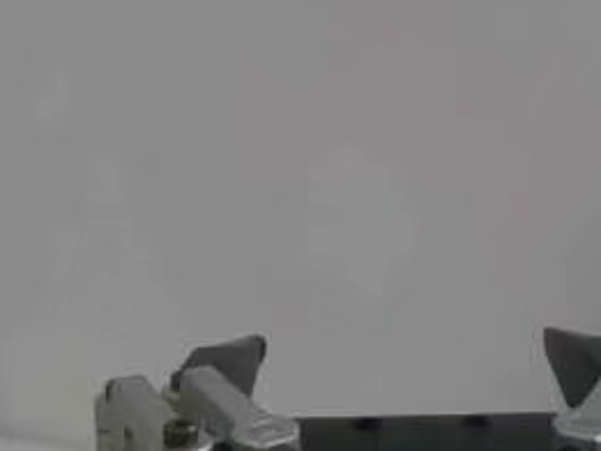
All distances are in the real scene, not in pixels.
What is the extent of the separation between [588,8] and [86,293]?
431mm

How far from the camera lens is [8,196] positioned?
0.559m

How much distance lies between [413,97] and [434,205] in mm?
83

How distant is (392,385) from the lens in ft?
1.902

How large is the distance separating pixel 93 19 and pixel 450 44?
0.842ft

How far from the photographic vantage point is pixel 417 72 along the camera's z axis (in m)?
0.561

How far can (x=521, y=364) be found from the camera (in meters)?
0.583

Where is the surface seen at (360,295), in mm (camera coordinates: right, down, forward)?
(47, 52, 574)

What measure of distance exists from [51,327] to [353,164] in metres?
0.243

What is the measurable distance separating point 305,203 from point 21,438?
257 millimetres

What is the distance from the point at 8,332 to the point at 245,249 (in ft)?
0.569

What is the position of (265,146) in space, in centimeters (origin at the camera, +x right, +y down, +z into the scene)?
(-2.3, -5.8, 56.1)

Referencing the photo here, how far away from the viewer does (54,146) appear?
1.827 feet

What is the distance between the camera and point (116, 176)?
22.07 inches

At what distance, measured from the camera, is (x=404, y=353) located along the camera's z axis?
1.898ft

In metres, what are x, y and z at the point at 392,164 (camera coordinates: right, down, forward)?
(0.070, -0.046, 0.566)

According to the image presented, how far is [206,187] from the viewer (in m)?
0.563

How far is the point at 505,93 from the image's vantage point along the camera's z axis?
1.854 feet
